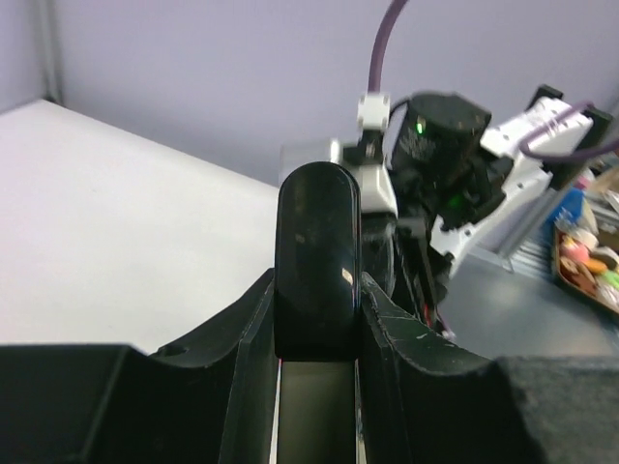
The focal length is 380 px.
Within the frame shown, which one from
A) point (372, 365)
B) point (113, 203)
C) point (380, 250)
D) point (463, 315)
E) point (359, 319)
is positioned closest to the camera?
point (372, 365)

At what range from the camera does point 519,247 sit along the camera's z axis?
861 mm

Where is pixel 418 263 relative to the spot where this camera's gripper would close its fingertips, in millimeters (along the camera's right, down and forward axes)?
(71, 2, 111)

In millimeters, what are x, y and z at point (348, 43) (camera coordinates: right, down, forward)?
(57, -318, 629)

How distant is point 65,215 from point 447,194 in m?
0.523

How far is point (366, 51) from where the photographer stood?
63.2 cm

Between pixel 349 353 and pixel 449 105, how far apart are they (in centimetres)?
23.0

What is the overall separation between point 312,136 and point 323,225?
649 mm

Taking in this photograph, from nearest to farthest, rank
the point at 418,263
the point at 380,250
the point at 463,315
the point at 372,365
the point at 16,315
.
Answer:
the point at 372,365 → the point at 380,250 → the point at 418,263 → the point at 16,315 → the point at 463,315

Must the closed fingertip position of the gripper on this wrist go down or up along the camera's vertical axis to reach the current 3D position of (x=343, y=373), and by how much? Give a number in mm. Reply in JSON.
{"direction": "down", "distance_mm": 23}

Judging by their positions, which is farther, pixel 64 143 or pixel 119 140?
pixel 119 140

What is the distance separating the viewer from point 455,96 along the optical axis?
290 mm

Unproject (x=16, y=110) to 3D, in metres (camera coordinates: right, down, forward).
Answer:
(-0.558, -0.229, 0.700)

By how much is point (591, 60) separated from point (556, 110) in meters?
0.240

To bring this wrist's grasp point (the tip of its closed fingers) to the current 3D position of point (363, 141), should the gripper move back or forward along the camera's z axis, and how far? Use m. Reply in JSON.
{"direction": "forward", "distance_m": 0.070}

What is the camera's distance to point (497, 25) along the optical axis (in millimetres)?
575

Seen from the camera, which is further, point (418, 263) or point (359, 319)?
point (418, 263)

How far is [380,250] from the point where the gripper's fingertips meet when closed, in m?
0.091

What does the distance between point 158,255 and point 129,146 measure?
0.985 feet

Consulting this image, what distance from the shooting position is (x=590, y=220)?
3.469 ft

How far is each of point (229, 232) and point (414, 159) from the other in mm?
405

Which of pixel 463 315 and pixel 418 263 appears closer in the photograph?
pixel 418 263

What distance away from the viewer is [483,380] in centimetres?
3.6

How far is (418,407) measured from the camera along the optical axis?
53 millimetres

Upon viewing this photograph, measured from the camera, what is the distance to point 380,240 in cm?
22.9

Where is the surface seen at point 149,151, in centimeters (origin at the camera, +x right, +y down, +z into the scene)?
(-32.1, -15.8, 73.0)

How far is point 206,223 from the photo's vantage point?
62.1cm
